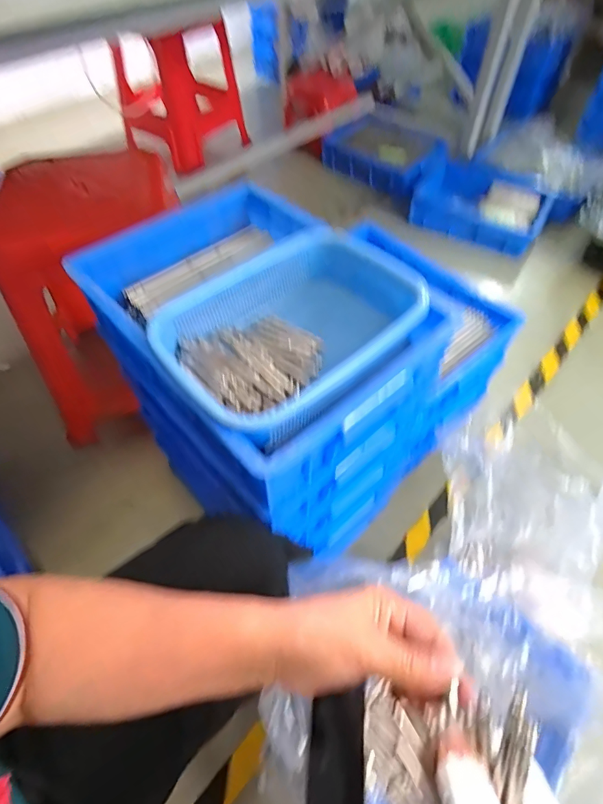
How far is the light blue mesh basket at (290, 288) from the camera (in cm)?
53.0
